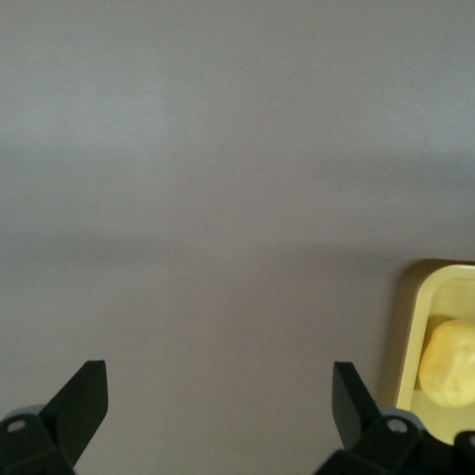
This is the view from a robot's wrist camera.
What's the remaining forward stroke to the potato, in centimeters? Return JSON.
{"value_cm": 19.7}
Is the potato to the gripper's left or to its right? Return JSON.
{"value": "right"}
